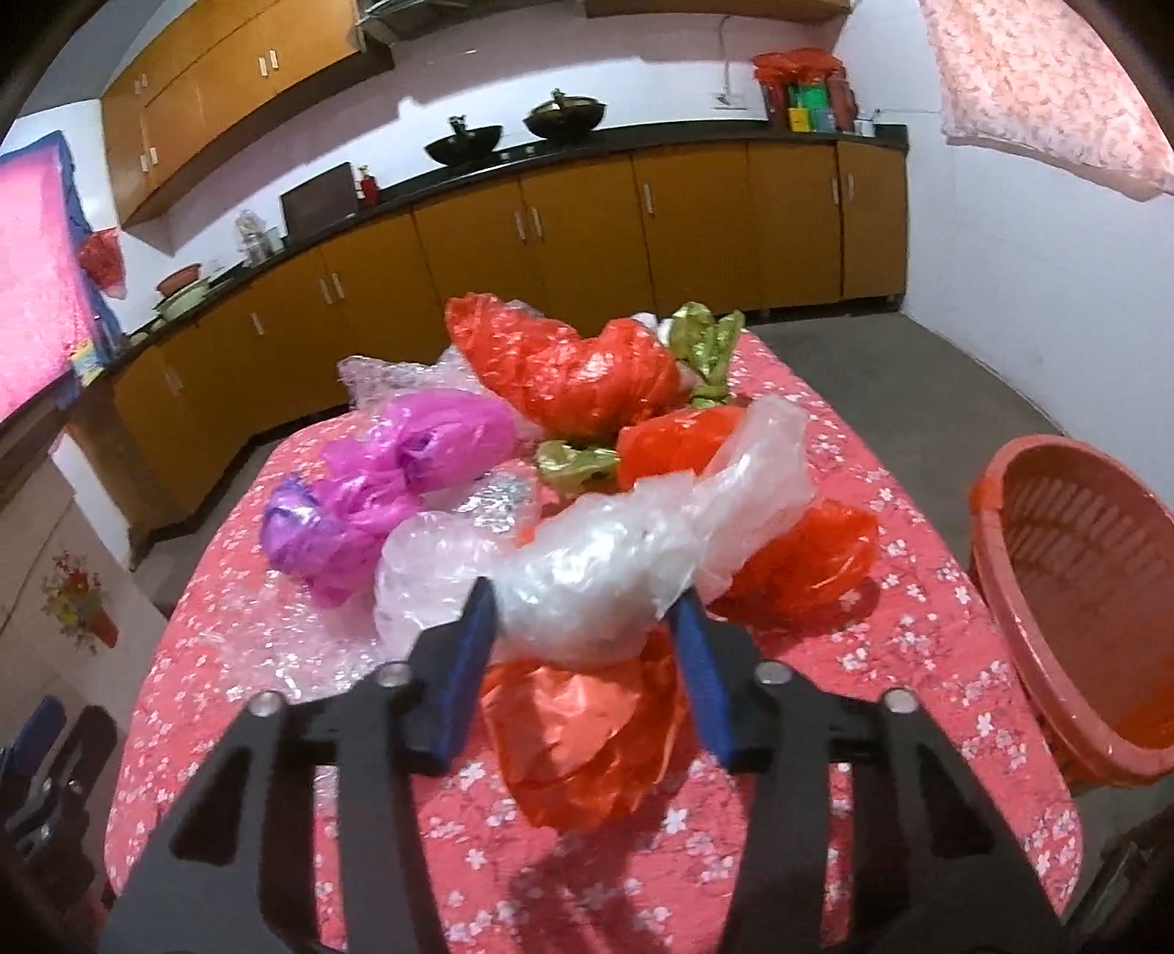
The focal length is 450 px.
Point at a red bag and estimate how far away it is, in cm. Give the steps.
Pixel: (577, 385)
Endpoints: (466, 357), (684, 393)
Size in the image = √((684 − 466)² + (393 − 357)²) = 221 px
Physical size ≈ 13.9 cm
Depth = focal length × physical size / size in the image = 450 × 13.9 / 221 = 28.3 cm
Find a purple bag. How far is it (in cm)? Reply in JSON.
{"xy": [323, 534], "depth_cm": 15.0}
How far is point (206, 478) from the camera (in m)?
1.398
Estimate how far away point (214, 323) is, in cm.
137.8
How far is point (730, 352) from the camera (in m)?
0.269
